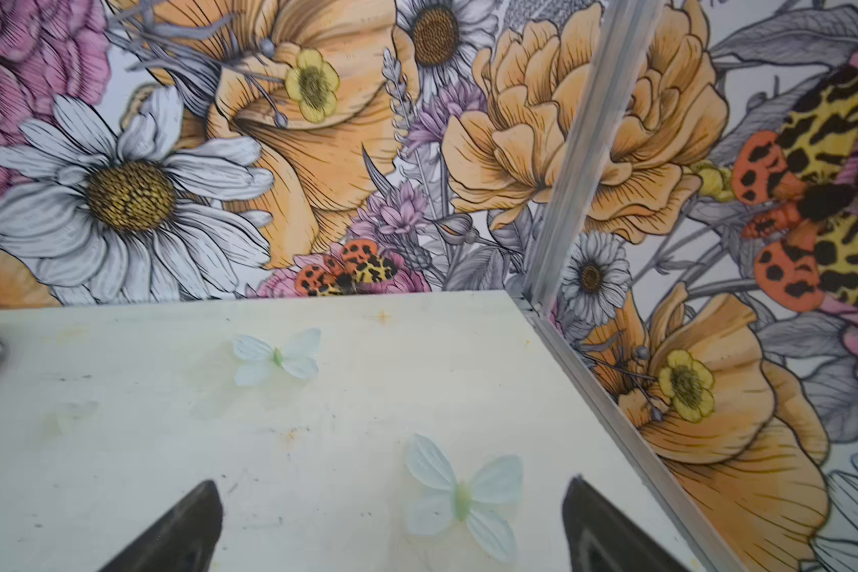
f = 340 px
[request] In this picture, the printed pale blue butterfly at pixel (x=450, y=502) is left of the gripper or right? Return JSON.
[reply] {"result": "right"}
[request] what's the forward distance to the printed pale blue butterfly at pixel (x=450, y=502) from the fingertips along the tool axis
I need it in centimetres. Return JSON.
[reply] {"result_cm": 12.1}
